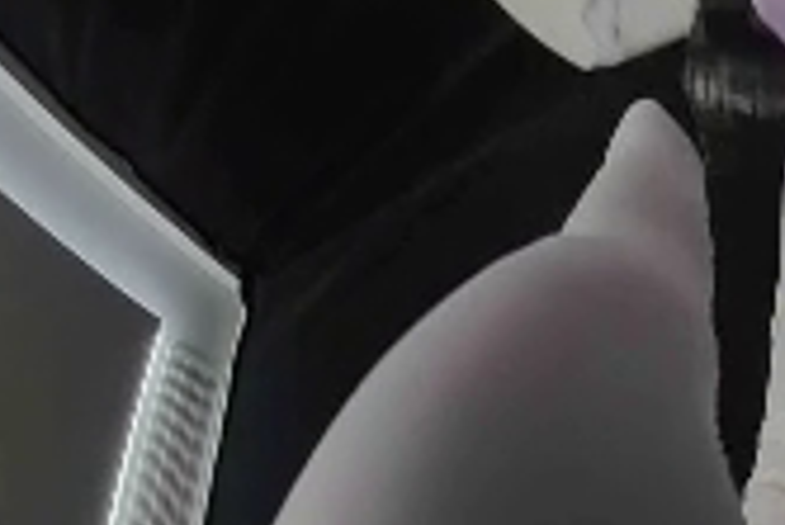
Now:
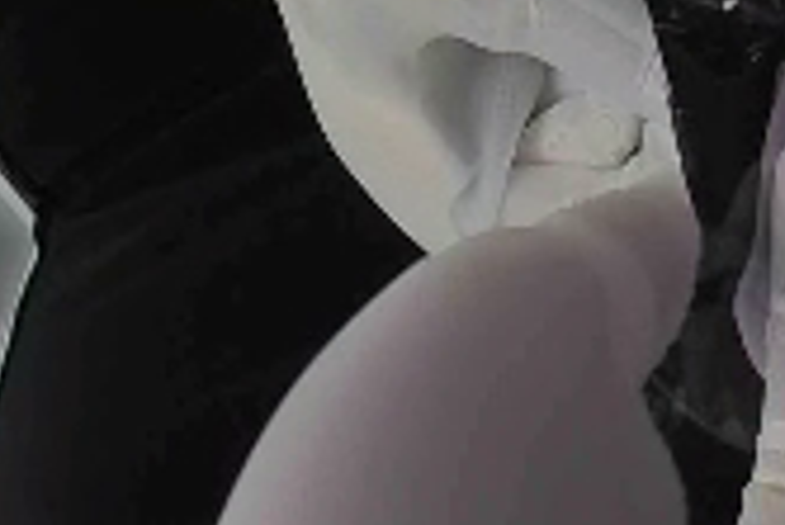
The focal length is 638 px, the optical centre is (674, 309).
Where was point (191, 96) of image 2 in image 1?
[367, 135]
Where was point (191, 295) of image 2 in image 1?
[393, 309]
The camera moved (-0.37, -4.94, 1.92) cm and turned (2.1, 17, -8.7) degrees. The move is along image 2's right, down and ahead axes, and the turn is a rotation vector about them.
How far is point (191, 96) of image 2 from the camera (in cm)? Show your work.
In image 1: (367, 135)
Lens distortion: too large to triangulate
Depth by eye ≈ 109.6 cm
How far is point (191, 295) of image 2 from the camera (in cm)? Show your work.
In image 1: (393, 309)
Lens distortion: too large to triangulate
Depth by eye ≈ 95.0 cm
